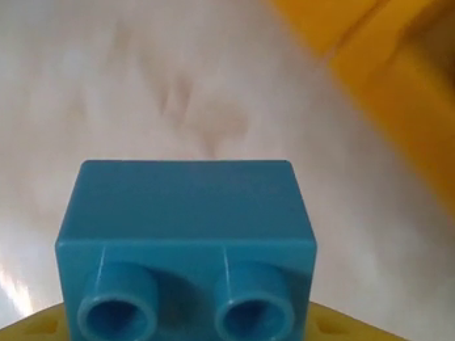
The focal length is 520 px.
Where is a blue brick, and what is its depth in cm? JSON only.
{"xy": [186, 259], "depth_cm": 6.7}
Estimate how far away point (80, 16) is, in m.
0.238
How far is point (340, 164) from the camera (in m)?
0.213
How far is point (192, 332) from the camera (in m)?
0.071
